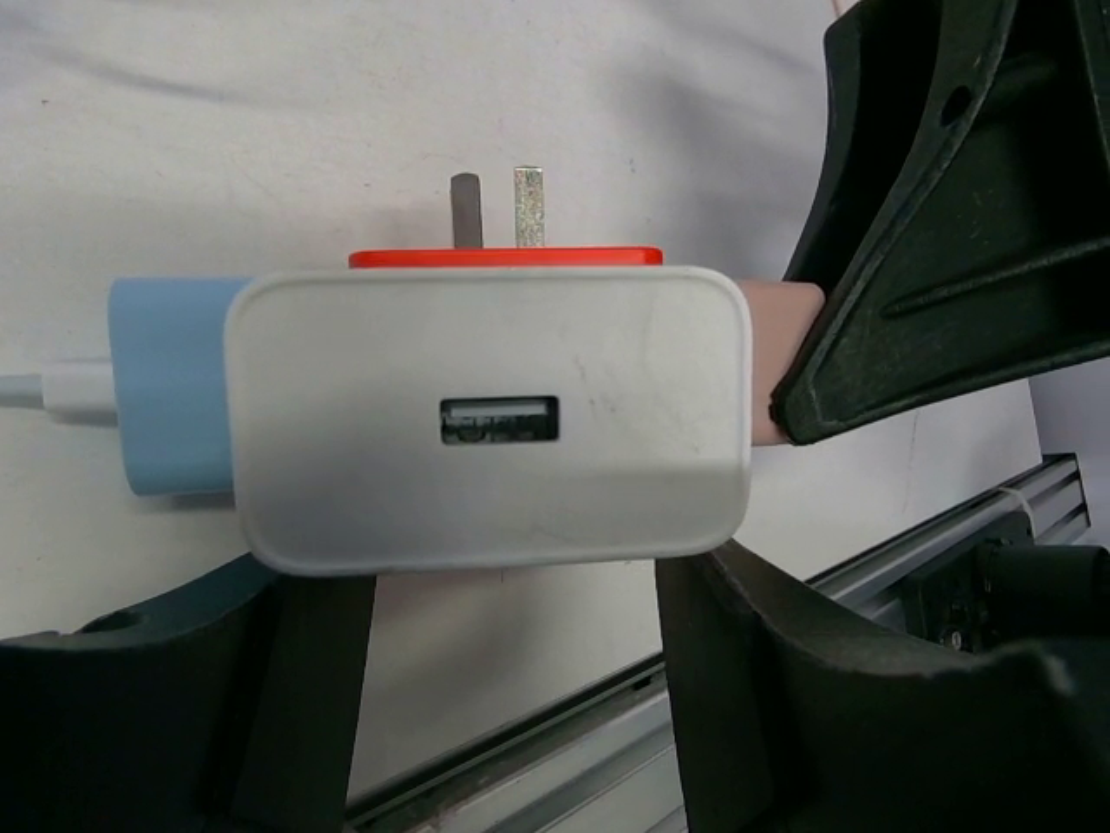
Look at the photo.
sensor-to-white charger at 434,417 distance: 7.6 cm.
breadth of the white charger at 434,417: 3.4 cm.
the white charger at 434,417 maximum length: 6.0 cm.
